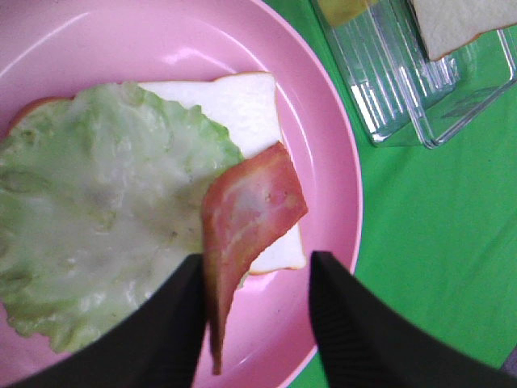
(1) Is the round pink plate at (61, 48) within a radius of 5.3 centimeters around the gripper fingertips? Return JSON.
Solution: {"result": false}
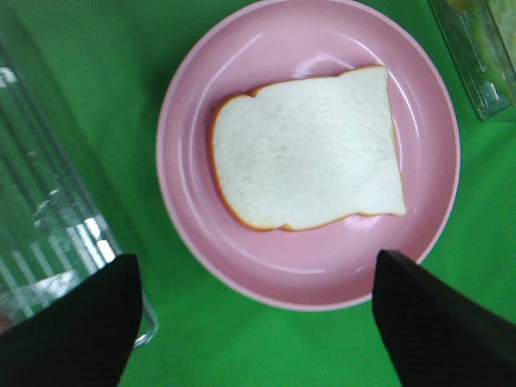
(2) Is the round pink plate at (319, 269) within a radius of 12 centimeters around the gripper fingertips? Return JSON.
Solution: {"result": false}
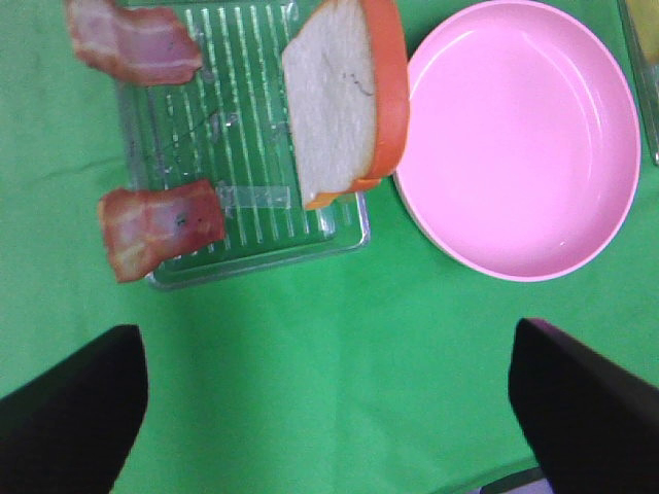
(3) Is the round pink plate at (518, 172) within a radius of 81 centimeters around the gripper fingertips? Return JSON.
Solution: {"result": true}
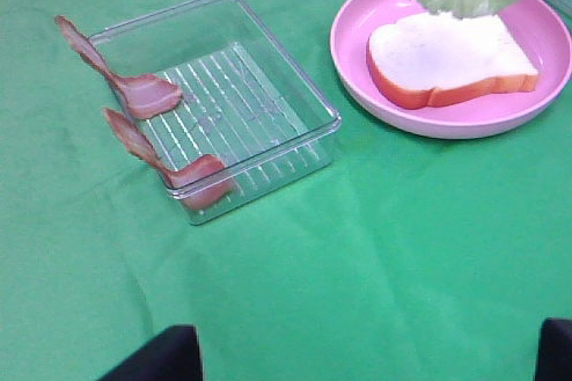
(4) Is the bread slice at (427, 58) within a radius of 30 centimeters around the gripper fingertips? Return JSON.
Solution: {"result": false}
